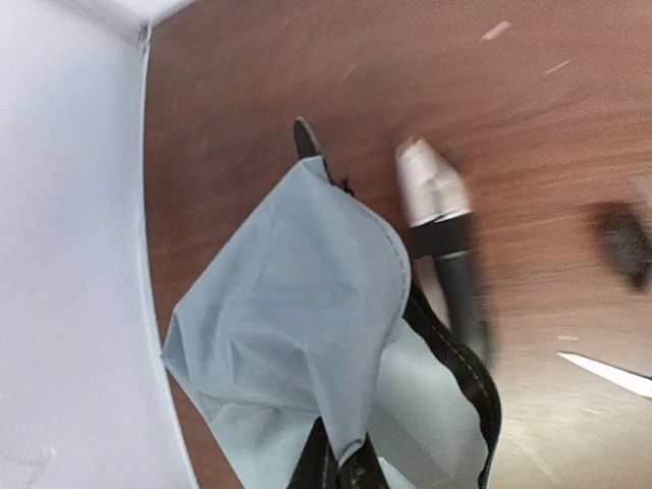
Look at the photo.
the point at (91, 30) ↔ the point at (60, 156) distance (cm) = 18.2
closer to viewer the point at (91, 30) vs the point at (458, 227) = point at (458, 227)
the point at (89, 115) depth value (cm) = 29.8
